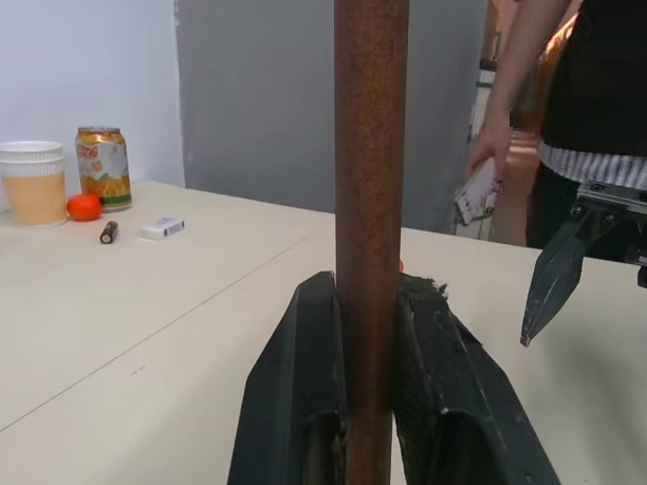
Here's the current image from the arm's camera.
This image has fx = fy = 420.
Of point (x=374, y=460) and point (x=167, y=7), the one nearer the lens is point (x=374, y=460).
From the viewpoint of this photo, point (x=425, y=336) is 7 cm away.
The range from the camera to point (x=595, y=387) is 29 cm.
